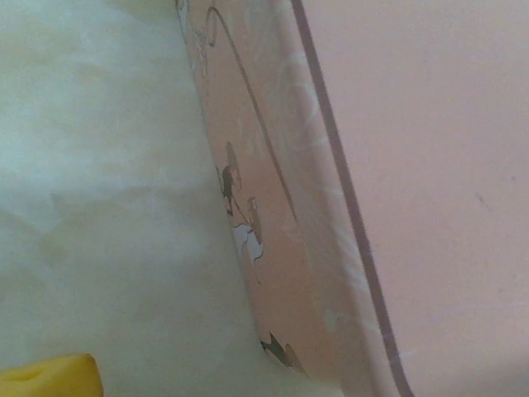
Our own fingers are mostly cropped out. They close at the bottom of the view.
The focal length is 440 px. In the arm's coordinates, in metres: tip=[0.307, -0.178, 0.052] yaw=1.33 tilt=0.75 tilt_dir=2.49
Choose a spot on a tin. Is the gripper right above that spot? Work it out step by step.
Tin: at (492, 174)
Where the gripper would land: (311, 380)
Gap right in the image: about 0.008 m
Gap up in the image: about 0.033 m
Image right, in the arm's axes = (cos(yaw), sin(yaw)) = (cos(1.33), sin(1.33)) = (0.238, 0.971)
Image up, in the arm's axes = (-sin(yaw), cos(yaw)) = (-0.971, 0.238)
Move = gap right * image right + gap up * image up = 0.008 * (0.238, 0.971) + 0.033 * (-0.971, 0.238) = (-0.030, 0.016) m
Goal = tip + move = (0.307, -0.178) + (-0.030, 0.016) = (0.277, -0.162) m
Distance to move = sqrt((-0.030)^2 + 0.016^2) = 0.034 m
Lined up (within 0.02 m)? 0.034 >= 0.02, so no
